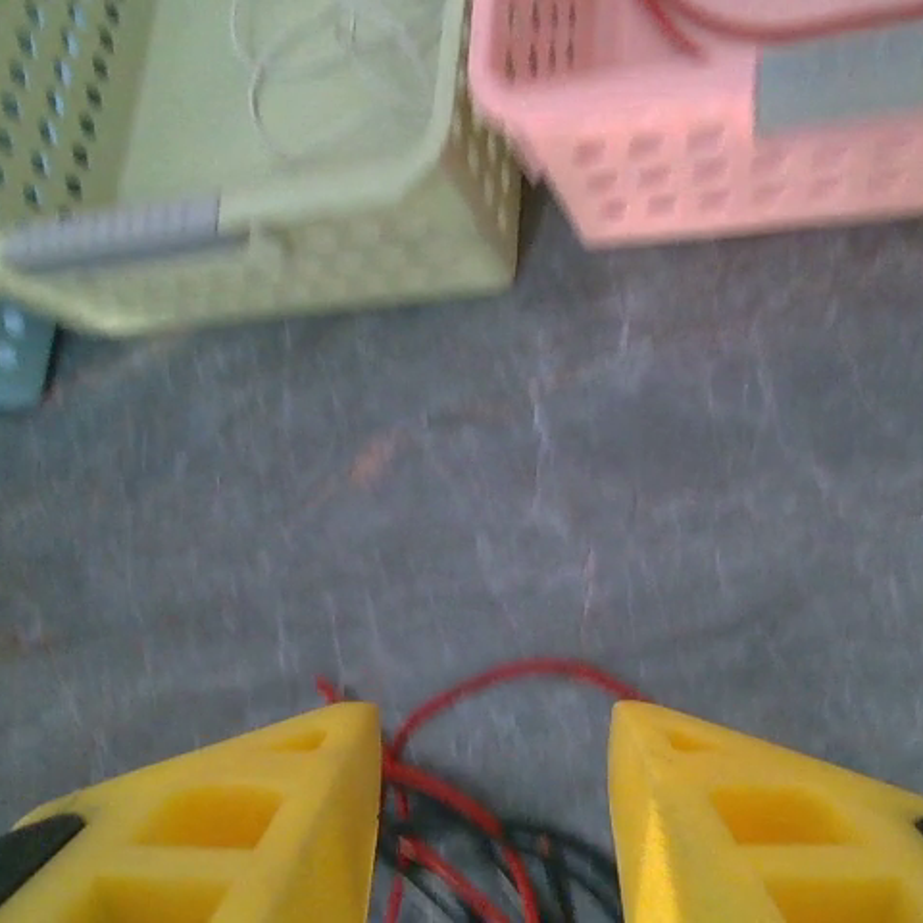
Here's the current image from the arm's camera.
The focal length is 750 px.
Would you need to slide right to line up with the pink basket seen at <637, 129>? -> Yes.
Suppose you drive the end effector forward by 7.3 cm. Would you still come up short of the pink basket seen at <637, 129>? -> Yes.
